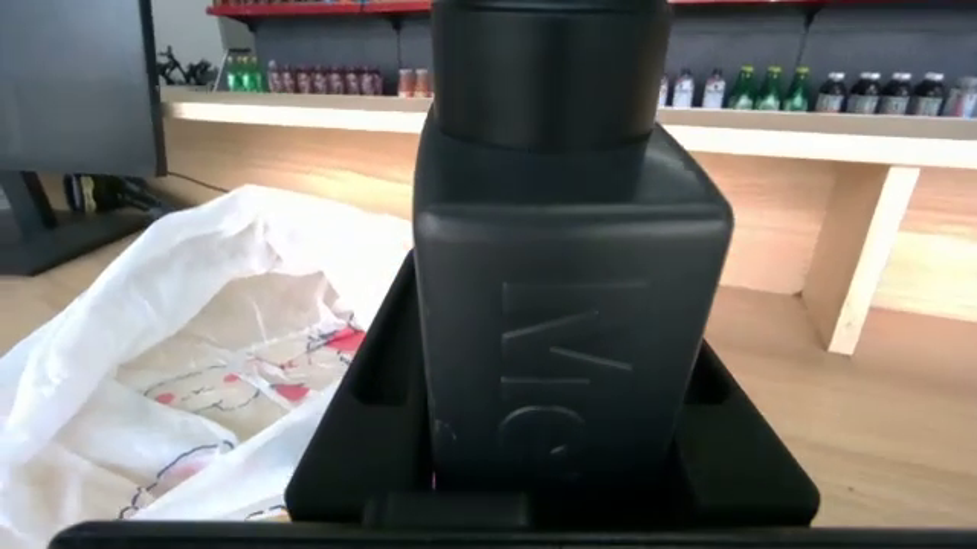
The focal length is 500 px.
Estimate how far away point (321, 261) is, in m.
0.487
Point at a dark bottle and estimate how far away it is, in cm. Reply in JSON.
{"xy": [832, 92], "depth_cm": 150.6}
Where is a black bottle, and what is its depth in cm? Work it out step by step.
Pixel: (574, 215)
Opposite edges: (415, 247), (727, 247)
Span in pixels = 727 - 415 = 312 px
Physical span: about 3.5 cm
Distance = focal length * physical span / span in pixels = 500 * 3.5 / 312 = 5.6 cm
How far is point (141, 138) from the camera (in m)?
0.563
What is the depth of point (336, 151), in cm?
65.1
